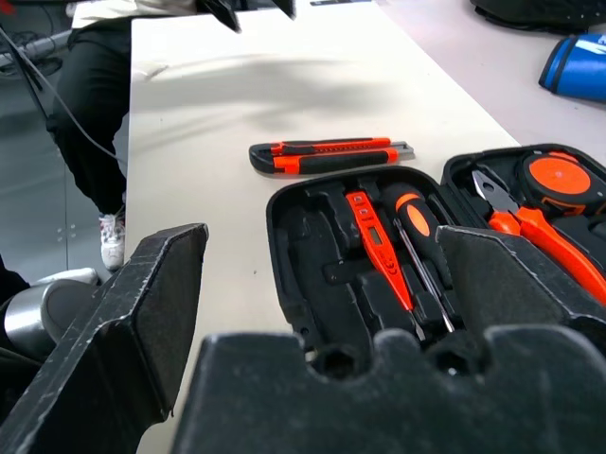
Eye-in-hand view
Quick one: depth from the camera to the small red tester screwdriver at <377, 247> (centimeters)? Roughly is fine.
26

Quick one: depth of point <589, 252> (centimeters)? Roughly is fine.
26

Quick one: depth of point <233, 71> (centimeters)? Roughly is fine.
48

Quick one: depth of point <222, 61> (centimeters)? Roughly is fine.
49

